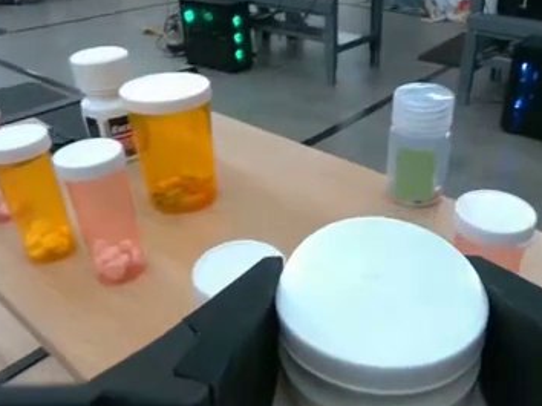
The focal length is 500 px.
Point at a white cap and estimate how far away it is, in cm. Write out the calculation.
Position in the image: (493, 215)
Endpoints: (455, 218), (536, 218)
Apparent size = 536 − 455 = 81 px
Physical size ≈ 2.7 cm
Depth = focal length × physical size ÷ apparent size = 500 × 2.7 ÷ 81 = 16.7 cm
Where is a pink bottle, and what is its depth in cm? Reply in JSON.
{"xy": [88, 161], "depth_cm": 20.1}
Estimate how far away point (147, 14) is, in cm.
419.6
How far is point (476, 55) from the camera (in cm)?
291.0
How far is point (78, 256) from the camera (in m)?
0.238
